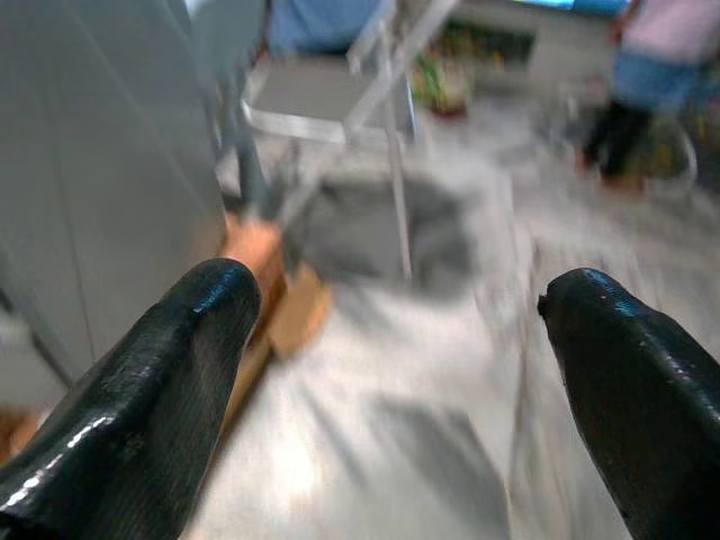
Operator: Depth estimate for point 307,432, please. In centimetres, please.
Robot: ~89 cm.
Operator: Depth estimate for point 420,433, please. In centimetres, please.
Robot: ~91 cm.
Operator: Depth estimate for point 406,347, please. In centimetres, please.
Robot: ~105 cm.
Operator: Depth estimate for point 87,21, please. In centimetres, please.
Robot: ~47 cm.
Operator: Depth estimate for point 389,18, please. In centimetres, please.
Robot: ~115 cm.
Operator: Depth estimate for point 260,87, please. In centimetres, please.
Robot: ~101 cm.
